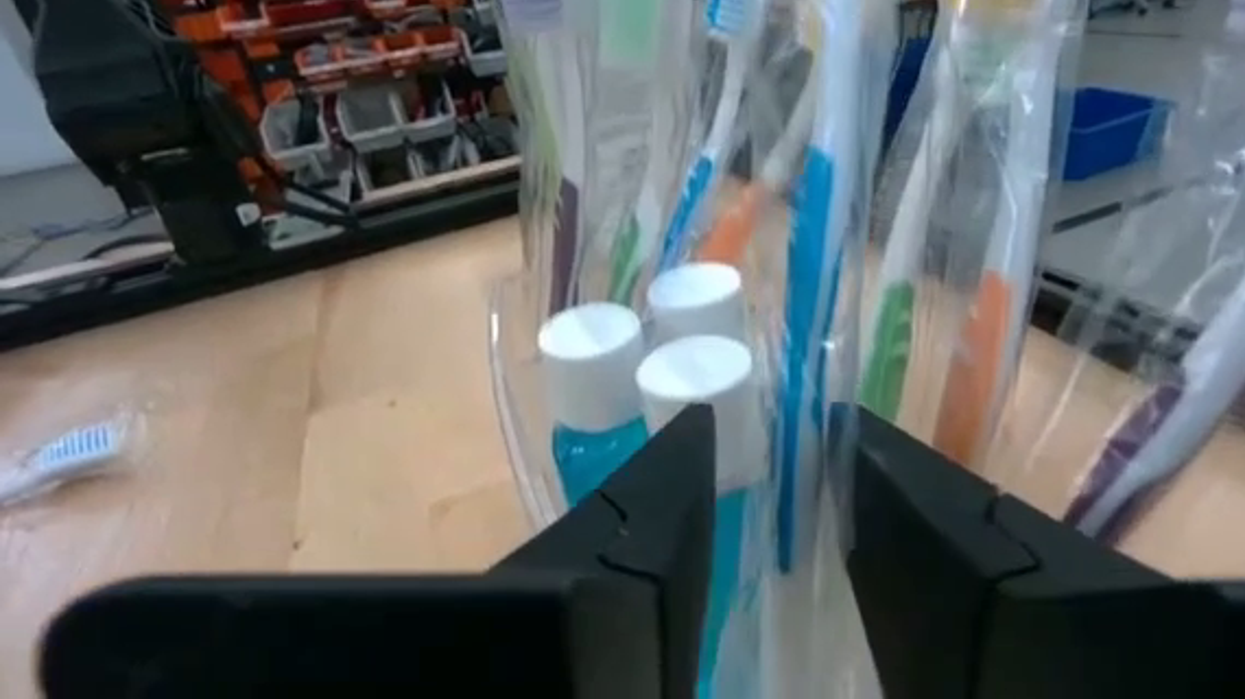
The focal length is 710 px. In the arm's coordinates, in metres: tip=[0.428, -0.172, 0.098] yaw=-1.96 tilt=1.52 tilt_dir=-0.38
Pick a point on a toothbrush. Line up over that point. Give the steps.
Toothbrush: pixel (813, 241)
Going straight down, the gripper lands at: (771, 443)
Gap right in the picture ≈ 0.010 m
Gap up in the picture ≈ 0.003 m
Picture right, in the arm's axes = (cos(yaw), sin(yaw)) = (cos(-1.96), sin(-1.96)) = (-0.379, -0.925)
Picture up, in the arm's axes = (-sin(yaw), cos(yaw)) = (0.925, -0.379)
Move = gap right · picture right + gap up · picture up = 0.010 · (-0.379, -0.925) + 0.003 · (0.925, -0.379) = (-0.001, -0.010) m
Target = tip + move = (0.428, -0.172) + (-0.001, -0.010) = (0.427, -0.182) m
Length of the move = √((-0.001)² + (-0.010)²) = 0.010 m
Already lined up (within 0.02 m)? 0.010 < 0.02, so yes
